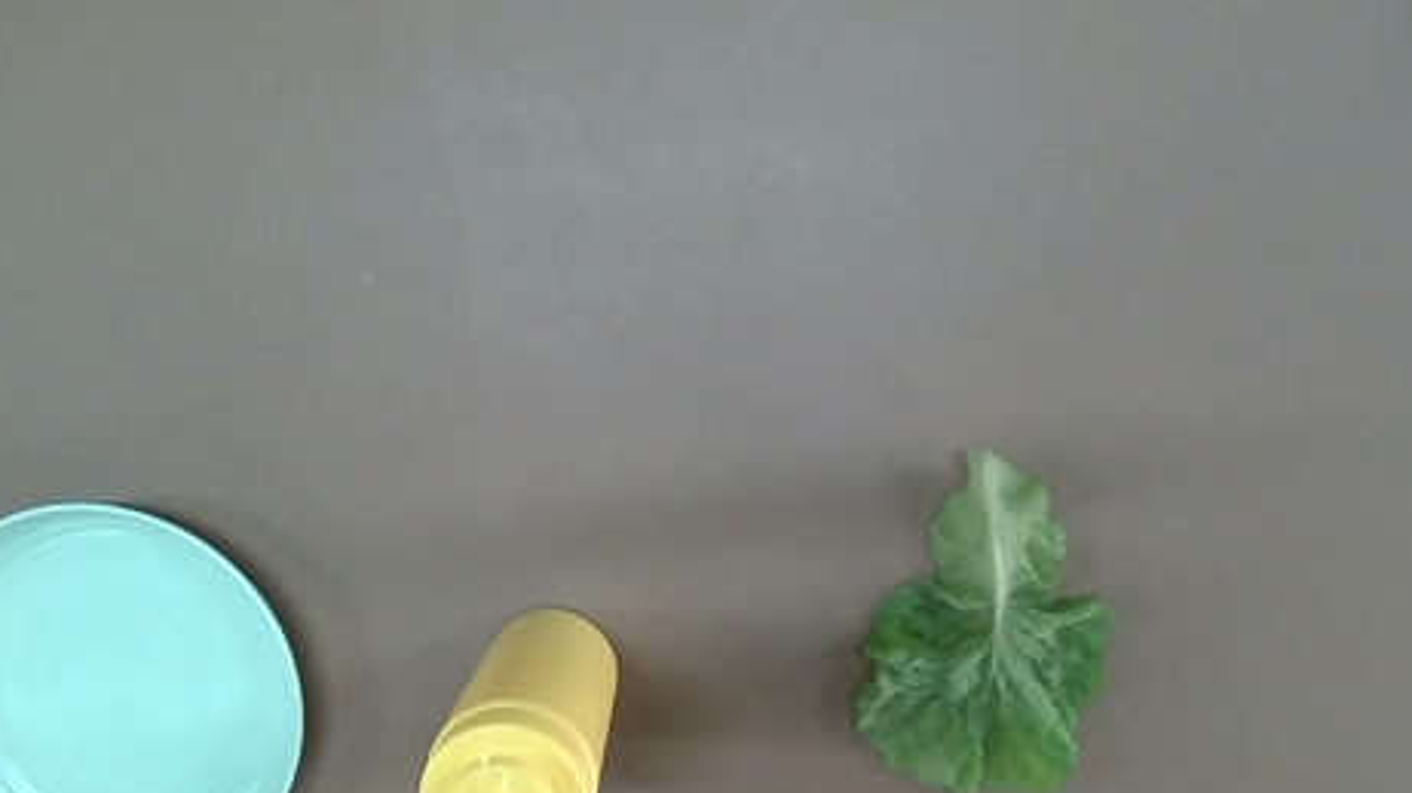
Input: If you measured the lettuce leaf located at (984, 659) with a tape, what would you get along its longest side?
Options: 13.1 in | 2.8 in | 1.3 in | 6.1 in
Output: 6.1 in
